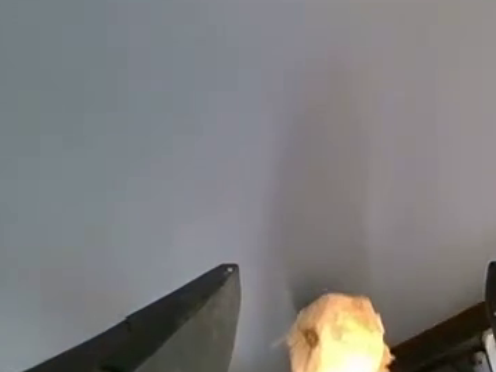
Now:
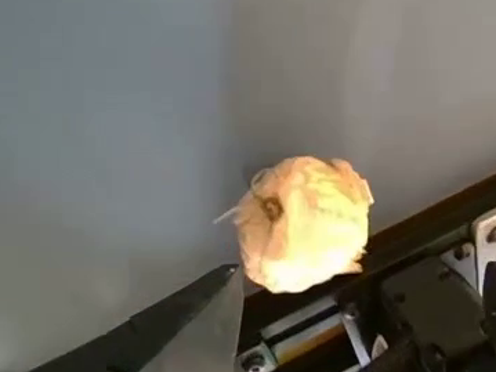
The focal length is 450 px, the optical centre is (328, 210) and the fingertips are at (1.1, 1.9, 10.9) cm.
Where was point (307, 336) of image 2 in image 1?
out of view
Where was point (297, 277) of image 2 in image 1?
out of view
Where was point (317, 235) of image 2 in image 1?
[341, 359]
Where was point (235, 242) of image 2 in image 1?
[287, 359]
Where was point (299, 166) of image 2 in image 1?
[330, 305]
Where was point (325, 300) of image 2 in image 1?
out of view
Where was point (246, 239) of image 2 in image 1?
[294, 358]
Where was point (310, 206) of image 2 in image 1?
[337, 337]
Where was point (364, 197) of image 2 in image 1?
[377, 328]
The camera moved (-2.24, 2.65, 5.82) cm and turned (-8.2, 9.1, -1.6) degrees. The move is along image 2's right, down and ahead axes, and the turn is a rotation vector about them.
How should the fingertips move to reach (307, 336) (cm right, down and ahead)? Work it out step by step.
Same point in image 1: out of view, so can't triangulate
Estimated depth ≈ 19.3 cm
Right of the camera = (x - centre x) * depth / focal length = (307 - 328) * 19.3 / 450 = -0.9 cm
Down from the camera = (y - centre y) * depth / focal length = (336 - 210) * 19.3 / 450 = 5.4 cm
From the fingertips = (right, down, depth) - fingertips = (-0.9, 5.4, 19.3) - (1.1, 1.9, 10.9) = (-2.0, 3.5, 8.4) cm
Between the fingers? no
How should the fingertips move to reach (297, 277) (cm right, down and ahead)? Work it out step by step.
Same point in image 1: out of view, so can't triangulate
Estimated depth ≈ 14.0 cm
Right of the camera = (x - centre x) * depth / focal length = (297 - 328) * 14.0 / 450 = -1.0 cm
Down from the camera = (y - centre y) * depth / focal length = (277 - 210) * 14.0 / 450 = 2.1 cm
From the fingertips = (right, down, depth) - fingertips = (-1.0, 2.1, 14.0) - (1.1, 1.9, 10.9) = (-2.1, 0.2, 3.1) cm
Between the fingers? no
